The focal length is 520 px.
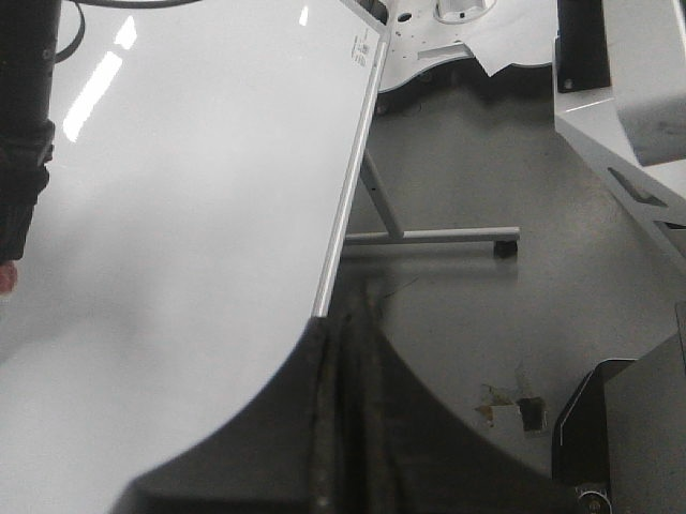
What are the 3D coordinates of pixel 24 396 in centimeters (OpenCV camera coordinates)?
(-22.2, 11.4, 36.8)

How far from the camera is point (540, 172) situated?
57.29 inches

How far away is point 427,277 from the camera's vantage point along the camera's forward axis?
4.540ft

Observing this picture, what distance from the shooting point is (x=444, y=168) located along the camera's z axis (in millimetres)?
1593

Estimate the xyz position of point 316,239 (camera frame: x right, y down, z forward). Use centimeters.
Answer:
(-3.0, 0.7, 58.0)

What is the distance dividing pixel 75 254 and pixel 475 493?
1.387 ft

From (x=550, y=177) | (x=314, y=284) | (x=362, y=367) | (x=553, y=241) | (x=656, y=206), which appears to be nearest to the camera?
(x=362, y=367)

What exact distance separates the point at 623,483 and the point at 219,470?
2.847 feet

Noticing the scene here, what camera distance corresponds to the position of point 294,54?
0.637 metres

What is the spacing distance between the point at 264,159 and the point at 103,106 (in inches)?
6.42

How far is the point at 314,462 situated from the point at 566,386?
1.178 metres

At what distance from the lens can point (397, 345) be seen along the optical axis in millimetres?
1297

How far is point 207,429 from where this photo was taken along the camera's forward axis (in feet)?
1.447

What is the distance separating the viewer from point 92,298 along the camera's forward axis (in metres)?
0.413

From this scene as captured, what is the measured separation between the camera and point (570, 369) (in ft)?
3.682

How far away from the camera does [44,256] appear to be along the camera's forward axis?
401 mm

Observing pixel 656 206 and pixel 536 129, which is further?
pixel 536 129

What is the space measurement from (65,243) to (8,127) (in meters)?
0.155

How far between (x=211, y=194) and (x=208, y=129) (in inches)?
2.72

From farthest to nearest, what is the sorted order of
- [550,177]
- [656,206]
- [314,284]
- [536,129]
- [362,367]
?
[536,129], [550,177], [314,284], [656,206], [362,367]

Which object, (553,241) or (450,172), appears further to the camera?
(450,172)

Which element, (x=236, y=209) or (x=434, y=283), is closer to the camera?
(x=236, y=209)

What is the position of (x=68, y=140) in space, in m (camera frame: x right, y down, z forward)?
(-0.226, -0.076, 0.435)
